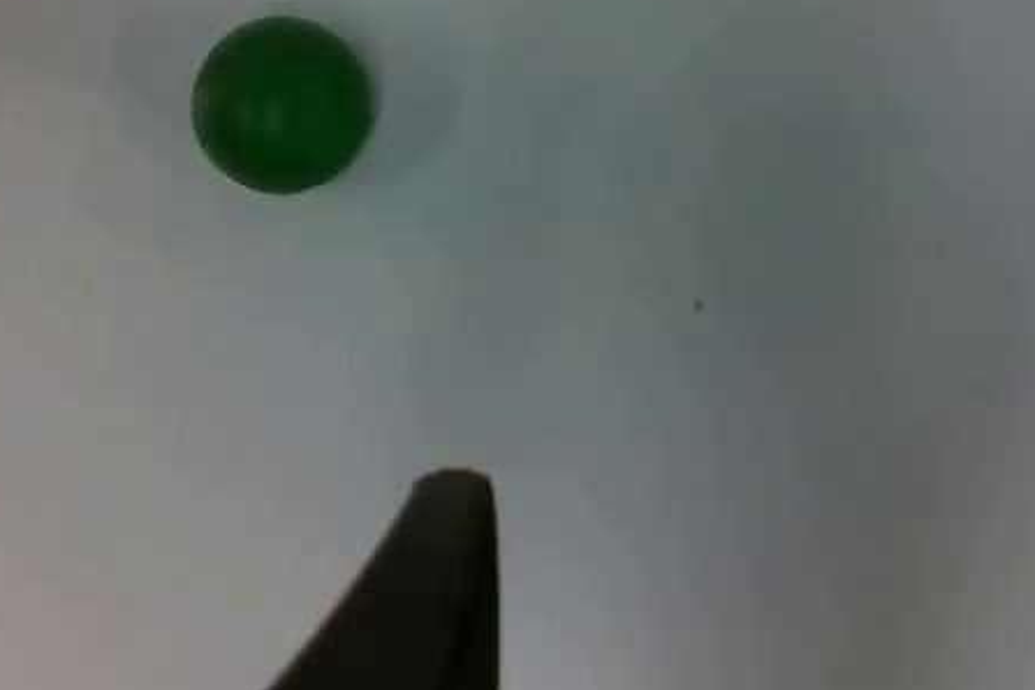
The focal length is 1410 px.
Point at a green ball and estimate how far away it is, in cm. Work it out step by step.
Position in the image: (285, 100)
Edge pixels: (218, 42), (344, 168)
Span in the image = sqrt((344 - 218)**2 + (168 - 42)**2) = 178 px
Real span ~ 4.3 cm
Distance = focal length * real span / span in the image = 1410 * 4.3 / 178 = 34.1 cm
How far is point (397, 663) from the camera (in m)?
0.085
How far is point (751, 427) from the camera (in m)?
0.356
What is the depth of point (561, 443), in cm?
35.6
